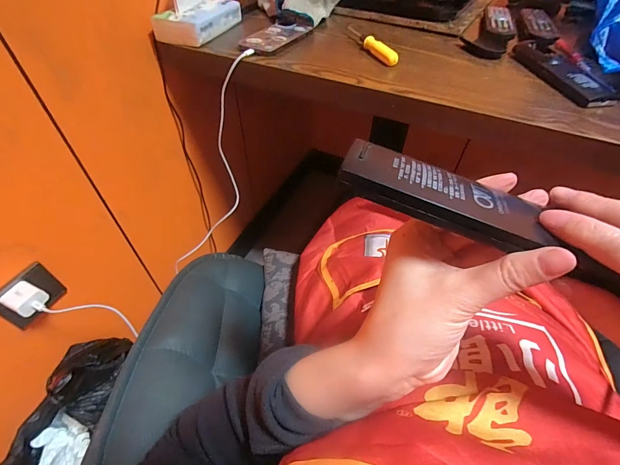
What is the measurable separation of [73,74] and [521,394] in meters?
0.630

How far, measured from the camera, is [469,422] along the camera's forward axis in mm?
189

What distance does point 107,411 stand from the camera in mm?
287

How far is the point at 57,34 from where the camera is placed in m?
0.428

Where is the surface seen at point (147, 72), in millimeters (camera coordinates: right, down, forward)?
(-287, -282, 572)

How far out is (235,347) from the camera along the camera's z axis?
17.11 inches

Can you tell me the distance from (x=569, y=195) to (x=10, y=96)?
0.623 m

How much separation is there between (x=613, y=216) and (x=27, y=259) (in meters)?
0.687

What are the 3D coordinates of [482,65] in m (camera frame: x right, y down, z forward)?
(0.273, -0.264, 0.513)

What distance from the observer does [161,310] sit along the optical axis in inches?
15.12

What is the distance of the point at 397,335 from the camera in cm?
16.8

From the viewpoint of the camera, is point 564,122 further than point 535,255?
Yes

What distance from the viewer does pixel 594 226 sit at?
141 millimetres

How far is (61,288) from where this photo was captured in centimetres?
55.3

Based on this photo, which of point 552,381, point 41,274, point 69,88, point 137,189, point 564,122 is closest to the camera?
point 552,381

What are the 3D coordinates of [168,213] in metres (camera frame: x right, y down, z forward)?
(-0.327, -0.045, 0.748)

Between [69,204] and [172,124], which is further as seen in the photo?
[172,124]

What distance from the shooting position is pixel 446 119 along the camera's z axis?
0.436 meters

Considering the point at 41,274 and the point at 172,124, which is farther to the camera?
the point at 172,124

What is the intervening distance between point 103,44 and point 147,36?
0.083 meters

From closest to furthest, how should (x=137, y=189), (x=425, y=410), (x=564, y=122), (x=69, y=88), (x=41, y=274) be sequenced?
(x=425, y=410), (x=564, y=122), (x=69, y=88), (x=41, y=274), (x=137, y=189)

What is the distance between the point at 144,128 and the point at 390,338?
0.625 metres

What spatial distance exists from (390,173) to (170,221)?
2.304 feet
